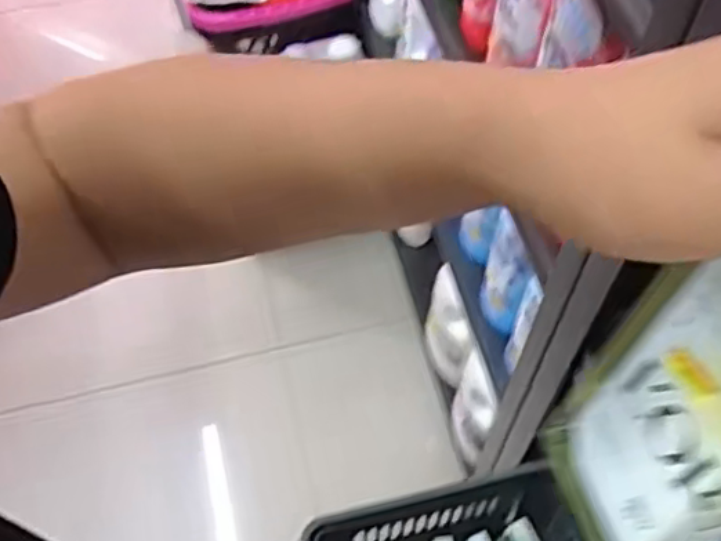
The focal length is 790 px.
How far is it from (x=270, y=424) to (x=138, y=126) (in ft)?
4.784

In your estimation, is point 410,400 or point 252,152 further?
point 410,400

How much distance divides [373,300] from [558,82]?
151.3cm

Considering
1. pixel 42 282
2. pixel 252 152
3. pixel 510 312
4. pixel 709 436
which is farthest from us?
pixel 510 312

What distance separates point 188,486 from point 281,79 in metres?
1.576

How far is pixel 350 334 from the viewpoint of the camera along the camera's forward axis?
1.718 meters

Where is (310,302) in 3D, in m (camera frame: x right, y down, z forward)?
(-0.114, 0.074, 1.818)

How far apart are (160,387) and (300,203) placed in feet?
4.881

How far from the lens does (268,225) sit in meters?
0.338

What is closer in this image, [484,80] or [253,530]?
[484,80]

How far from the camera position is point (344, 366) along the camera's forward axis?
1.693m

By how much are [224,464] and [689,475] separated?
156.9 centimetres

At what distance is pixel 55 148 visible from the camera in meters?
0.349

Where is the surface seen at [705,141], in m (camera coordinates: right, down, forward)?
(0.091, -0.034, 0.205)

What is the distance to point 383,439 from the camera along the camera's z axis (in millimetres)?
1691

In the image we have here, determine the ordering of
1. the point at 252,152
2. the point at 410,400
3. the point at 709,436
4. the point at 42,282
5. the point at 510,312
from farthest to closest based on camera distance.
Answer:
the point at 410,400 → the point at 510,312 → the point at 42,282 → the point at 252,152 → the point at 709,436

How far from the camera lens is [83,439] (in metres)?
1.696

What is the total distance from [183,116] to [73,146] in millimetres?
59

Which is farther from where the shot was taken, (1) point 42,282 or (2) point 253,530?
(2) point 253,530

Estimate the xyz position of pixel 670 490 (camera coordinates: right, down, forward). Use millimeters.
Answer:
(107, 76, 271)

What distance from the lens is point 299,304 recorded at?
1823mm

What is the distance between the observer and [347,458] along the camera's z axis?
1.717 metres

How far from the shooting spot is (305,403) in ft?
5.634
